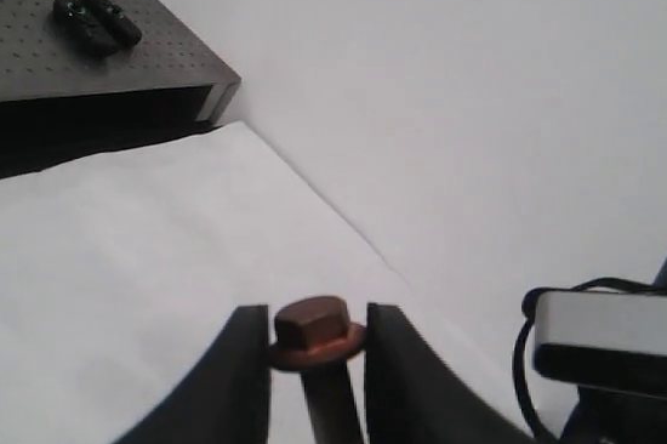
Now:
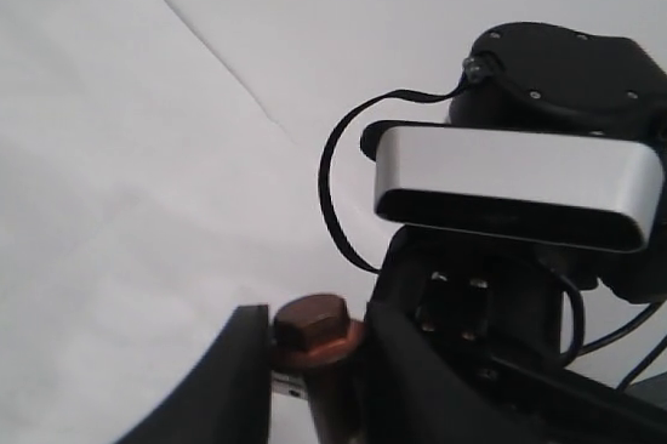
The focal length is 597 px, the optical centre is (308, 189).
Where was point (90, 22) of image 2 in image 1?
[229, 193]
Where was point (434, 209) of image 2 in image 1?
moved
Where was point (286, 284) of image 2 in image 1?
hidden
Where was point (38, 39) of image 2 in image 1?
[188, 212]
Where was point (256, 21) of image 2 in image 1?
[373, 178]
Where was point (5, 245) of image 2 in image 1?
hidden
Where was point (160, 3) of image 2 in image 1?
[287, 169]
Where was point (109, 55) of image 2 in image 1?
[245, 220]
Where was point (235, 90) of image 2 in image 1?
[356, 242]
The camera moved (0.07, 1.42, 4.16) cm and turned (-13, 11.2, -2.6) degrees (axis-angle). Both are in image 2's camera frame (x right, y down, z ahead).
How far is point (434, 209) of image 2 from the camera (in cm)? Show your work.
In image 1: it moved, so can't triangulate
Depth ~ 18.4 cm
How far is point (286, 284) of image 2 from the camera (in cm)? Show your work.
In image 1: hidden, so can't triangulate
Depth ~ 62.2 cm
